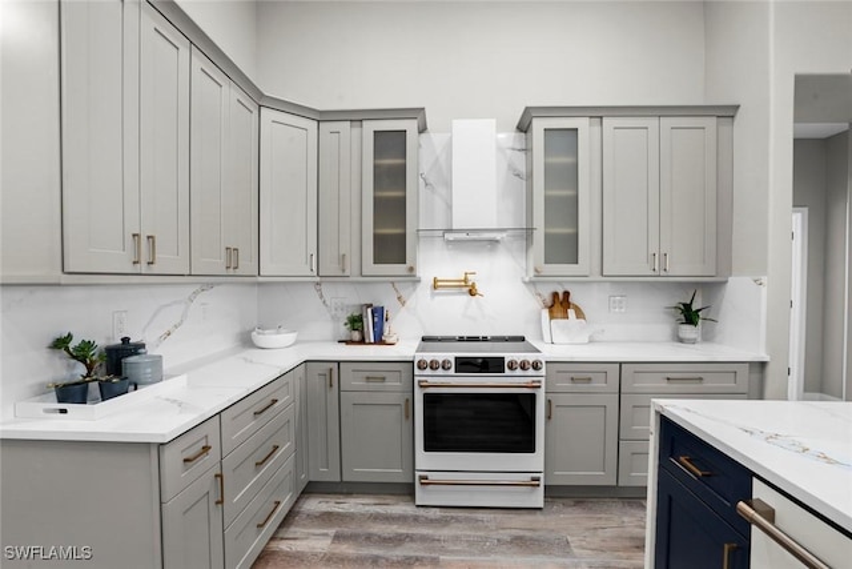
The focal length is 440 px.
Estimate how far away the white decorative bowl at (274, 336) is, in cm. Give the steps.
Edge pixels: (250, 338), (297, 336)
Physical span ≈ 32.1 cm
Apparent span = √((297 − 250)² + (338 − 336)²) = 47 px
Distance = focal length × physical span / apparent span = 440 × 32.1 / 47 = 300.5 cm
